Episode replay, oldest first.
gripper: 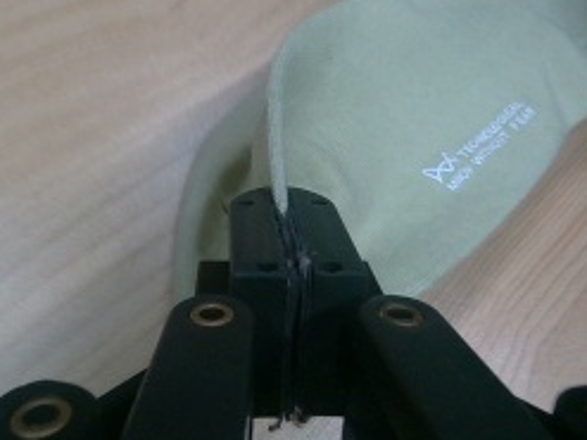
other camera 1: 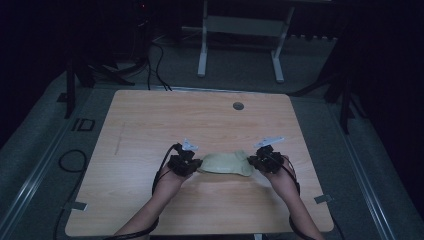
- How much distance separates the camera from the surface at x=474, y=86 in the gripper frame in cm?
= 16.4
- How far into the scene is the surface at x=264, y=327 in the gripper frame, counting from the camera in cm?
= 8.2
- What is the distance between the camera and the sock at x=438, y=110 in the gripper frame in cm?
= 15.4
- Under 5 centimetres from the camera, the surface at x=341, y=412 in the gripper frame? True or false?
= False.
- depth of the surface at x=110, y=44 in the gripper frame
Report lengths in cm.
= 17.5
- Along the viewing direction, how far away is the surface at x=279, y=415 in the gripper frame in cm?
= 8.5
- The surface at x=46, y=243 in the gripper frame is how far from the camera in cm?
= 14.1
